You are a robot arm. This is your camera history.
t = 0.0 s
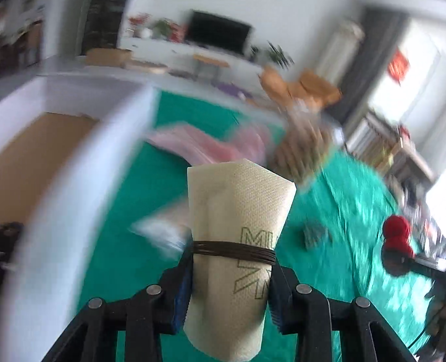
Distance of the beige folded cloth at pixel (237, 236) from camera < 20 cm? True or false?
true
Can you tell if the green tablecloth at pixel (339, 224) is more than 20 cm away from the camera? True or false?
true
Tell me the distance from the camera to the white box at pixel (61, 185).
12.7 cm
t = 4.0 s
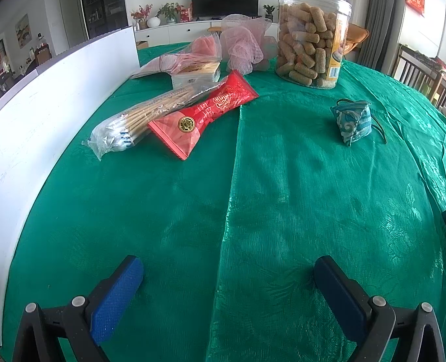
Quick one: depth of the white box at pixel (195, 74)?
22.9 cm
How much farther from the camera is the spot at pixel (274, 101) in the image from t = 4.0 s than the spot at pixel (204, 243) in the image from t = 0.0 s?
13.1 cm
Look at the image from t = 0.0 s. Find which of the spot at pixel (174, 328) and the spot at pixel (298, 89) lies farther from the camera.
the spot at pixel (298, 89)
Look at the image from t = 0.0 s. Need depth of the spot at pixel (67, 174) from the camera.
13.6 cm
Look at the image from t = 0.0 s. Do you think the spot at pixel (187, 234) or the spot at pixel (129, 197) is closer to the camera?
the spot at pixel (187, 234)
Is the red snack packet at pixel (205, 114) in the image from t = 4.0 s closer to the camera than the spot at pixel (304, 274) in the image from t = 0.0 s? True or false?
true
